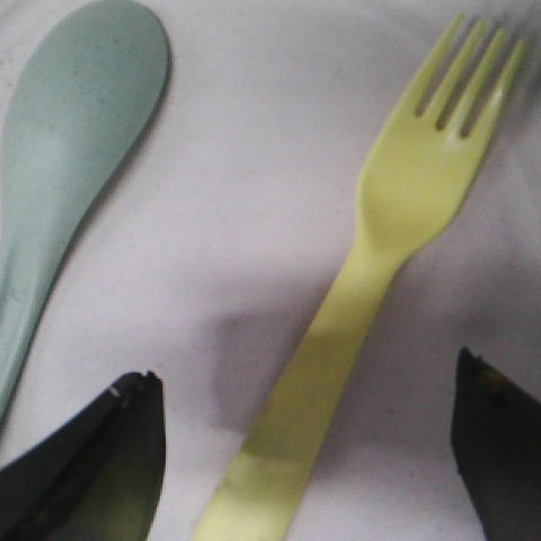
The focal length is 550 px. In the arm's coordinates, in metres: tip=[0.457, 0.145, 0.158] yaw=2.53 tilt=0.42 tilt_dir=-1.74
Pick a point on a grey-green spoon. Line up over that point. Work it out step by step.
Grey-green spoon: pixel (90, 85)
Spot straight below the gripper: (323, 387)
Gap right in the image ≈ -0.054 m
Gap up in the image ≈ 0.076 m
Image right, in the arm's axes = (cos(yaw), sin(yaw)) = (cos(2.53), sin(2.53)) = (-0.819, 0.574)
Image up, in the arm's axes = (-sin(yaw), cos(yaw)) = (-0.574, -0.819)
Move = gap right × image right + gap up × image up = -0.054 × (-0.819, 0.574) + 0.076 × (-0.574, -0.819) = (0.001, -0.093) m
New position = tip + move = (0.457, 0.145) + (0.001, -0.093) = (0.458, 0.052) m
Distance to move = √(0.001² + (-0.093)²) = 0.093 m
Lined up already (within 0.02 m)? 0.093 ≥ 0.02, so no
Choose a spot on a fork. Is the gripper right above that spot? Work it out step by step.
Fork: pixel (426, 154)
Spot straight below the gripper: (323, 387)
Gap right in the image ≈ 0.026 m
Gap up in the image ≈ 0.056 m
Image right, in the arm's axes = (cos(yaw), sin(yaw)) = (cos(2.53), sin(2.53)) = (-0.819, 0.574)
Image up, in the arm's axes = (-sin(yaw), cos(yaw)) = (-0.574, -0.819)
Move = gap right × image right + gap up × image up = 0.026 × (-0.819, 0.574) + 0.056 × (-0.574, -0.819) = (-0.053, -0.031) m
New position = tip + move = (0.457, 0.145) + (-0.053, -0.031) = (0.404, 0.114) m
Distance to move = √((-0.053)² + (-0.031)²) = 0.061 m
Lined up (within 0.02 m)? 0.061 ≥ 0.02, so no
